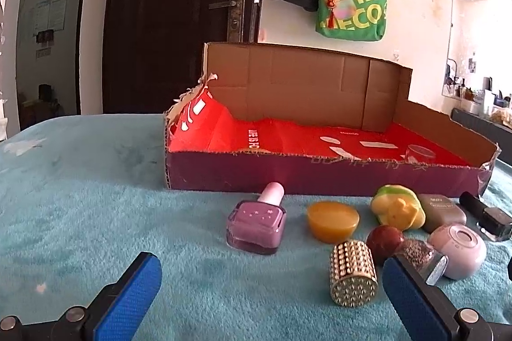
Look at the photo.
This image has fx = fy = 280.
- the round orange soap span across: 3.5 cm.
- the purple nail polish bottle width across: 3.4 cm.
- range the round orange soap at (x=333, y=222) to the shallow cardboard box at (x=298, y=85): 32.7 cm.
